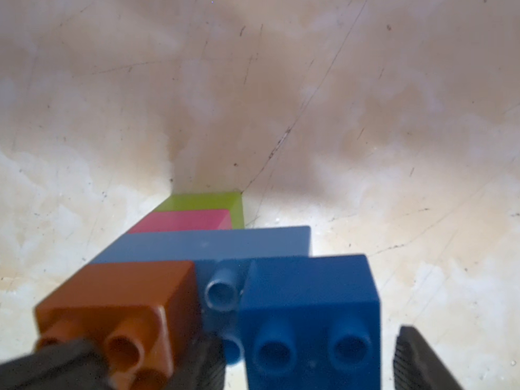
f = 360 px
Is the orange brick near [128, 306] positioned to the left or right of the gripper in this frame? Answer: left
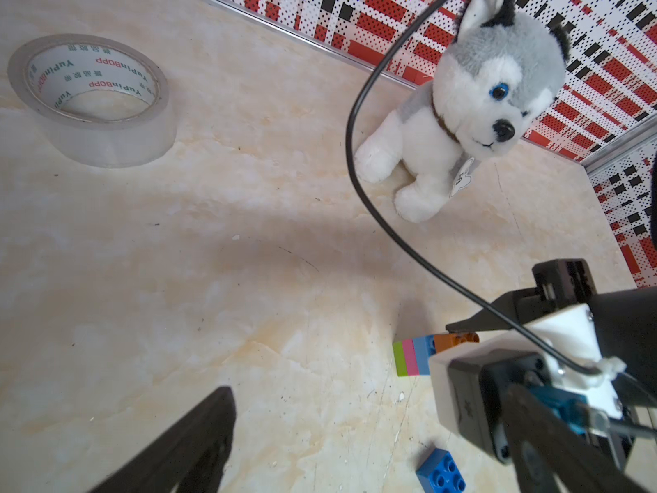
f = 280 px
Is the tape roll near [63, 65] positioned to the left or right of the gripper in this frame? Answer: left
